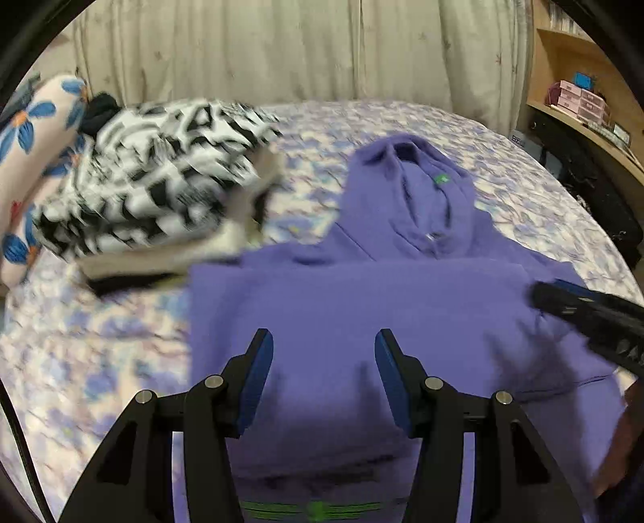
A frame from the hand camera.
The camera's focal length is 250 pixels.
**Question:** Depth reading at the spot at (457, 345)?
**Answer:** approximately 176 mm

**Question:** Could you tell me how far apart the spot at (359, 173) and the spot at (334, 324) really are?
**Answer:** approximately 244 mm

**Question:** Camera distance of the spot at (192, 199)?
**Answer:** approximately 185 mm

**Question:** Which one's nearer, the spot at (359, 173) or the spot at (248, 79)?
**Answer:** the spot at (359, 173)

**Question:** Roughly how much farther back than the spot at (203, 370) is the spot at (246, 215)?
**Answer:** approximately 91 mm

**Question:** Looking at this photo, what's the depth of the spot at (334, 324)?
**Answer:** approximately 190 mm

